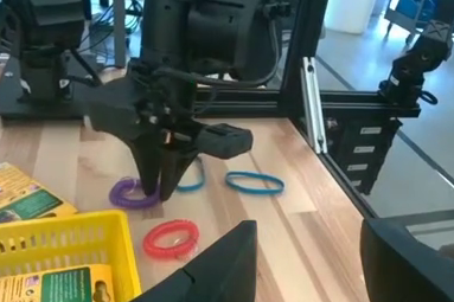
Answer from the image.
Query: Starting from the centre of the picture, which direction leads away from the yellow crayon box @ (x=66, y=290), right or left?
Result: right
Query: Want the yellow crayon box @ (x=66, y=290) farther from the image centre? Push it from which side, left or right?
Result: right
